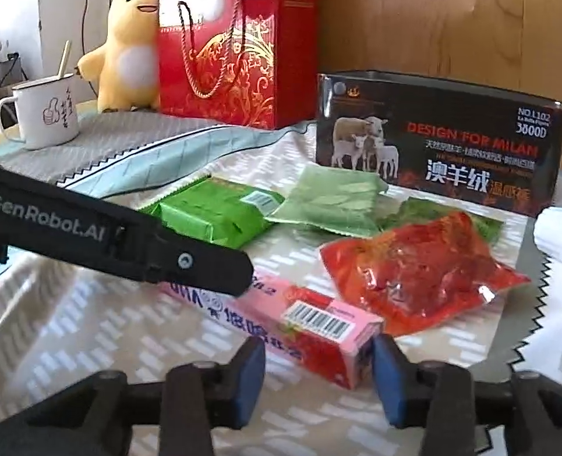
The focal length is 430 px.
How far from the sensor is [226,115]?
552 mm

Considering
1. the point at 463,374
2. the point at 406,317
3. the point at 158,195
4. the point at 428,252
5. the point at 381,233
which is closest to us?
the point at 463,374

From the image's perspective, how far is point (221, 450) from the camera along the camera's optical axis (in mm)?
132

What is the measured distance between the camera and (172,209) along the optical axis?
265mm

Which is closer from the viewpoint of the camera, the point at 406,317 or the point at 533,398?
the point at 533,398

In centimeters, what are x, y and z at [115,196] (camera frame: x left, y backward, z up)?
(12.1, -30.2, 2.3)

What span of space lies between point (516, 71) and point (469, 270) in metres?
0.354

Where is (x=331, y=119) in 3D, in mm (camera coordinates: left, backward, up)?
(-41, -350, 90)

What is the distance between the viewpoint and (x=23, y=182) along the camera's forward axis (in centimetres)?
9.6

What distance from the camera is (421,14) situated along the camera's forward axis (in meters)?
0.458

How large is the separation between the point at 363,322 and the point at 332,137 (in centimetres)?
22.9

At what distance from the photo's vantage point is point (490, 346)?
16.6 centimetres

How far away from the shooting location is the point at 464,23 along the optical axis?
432mm

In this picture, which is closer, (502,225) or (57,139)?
(502,225)

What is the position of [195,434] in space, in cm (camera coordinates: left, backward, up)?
(1.5, -6.7, -3.5)

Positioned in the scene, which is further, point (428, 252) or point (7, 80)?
point (7, 80)

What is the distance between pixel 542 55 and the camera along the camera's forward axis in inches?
15.58

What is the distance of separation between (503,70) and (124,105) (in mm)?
529

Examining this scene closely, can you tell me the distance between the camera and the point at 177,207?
0.867 ft

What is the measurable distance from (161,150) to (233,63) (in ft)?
0.573

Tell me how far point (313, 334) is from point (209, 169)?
24.3 cm

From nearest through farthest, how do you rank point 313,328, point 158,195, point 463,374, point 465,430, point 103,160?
point 465,430, point 463,374, point 313,328, point 158,195, point 103,160

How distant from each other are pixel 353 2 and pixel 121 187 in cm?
38.1
